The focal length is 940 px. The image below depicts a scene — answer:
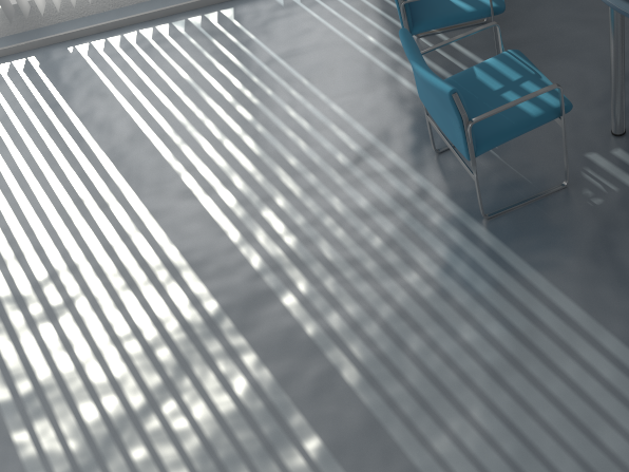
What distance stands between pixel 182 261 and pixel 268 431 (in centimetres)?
103

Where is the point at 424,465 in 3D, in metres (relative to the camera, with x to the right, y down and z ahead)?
(0.38, 0.78, 3.18)

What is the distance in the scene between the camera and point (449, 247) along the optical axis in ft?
12.6

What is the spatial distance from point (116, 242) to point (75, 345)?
23.0 inches

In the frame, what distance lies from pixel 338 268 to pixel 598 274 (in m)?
1.05

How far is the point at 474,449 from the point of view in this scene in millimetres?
3174

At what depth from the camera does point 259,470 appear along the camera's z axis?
131 inches

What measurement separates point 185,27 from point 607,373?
335 cm

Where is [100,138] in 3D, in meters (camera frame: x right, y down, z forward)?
(-1.12, -0.51, 4.95)

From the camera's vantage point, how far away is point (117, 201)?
15.0 feet

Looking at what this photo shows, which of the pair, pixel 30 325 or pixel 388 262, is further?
pixel 30 325

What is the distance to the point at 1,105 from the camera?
5.41m

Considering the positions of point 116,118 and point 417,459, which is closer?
point 417,459

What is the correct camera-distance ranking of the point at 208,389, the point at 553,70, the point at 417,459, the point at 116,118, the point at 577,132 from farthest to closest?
the point at 116,118, the point at 553,70, the point at 577,132, the point at 208,389, the point at 417,459

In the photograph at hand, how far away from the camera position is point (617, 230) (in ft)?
12.0

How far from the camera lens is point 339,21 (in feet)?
17.0

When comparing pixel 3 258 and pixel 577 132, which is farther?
pixel 3 258

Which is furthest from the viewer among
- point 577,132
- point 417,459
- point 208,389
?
point 577,132

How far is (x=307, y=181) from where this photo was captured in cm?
432

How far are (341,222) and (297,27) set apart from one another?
1605mm

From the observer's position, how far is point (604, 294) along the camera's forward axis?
3479 millimetres

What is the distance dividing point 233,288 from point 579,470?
1.63 m

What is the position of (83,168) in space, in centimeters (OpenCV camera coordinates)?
(-117, -34, 481)
